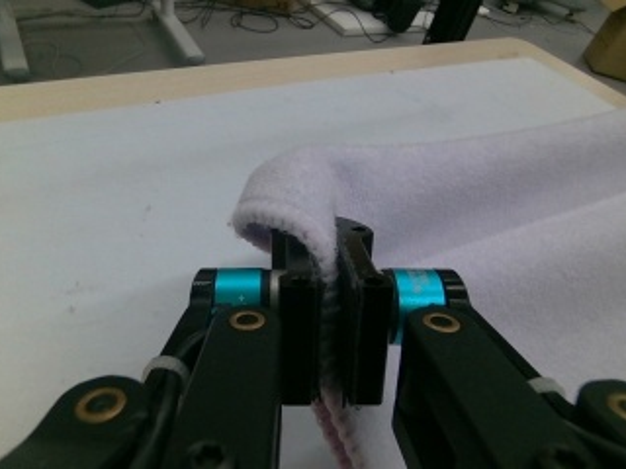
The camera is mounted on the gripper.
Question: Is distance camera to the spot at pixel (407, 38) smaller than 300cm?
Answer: yes

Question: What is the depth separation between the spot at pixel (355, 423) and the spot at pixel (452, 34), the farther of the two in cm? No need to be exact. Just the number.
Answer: 112

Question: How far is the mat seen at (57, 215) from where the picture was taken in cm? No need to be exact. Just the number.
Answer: 19

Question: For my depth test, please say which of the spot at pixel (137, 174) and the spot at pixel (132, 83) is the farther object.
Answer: spot at pixel (132, 83)

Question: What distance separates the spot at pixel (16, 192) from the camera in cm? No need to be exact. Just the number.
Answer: 19

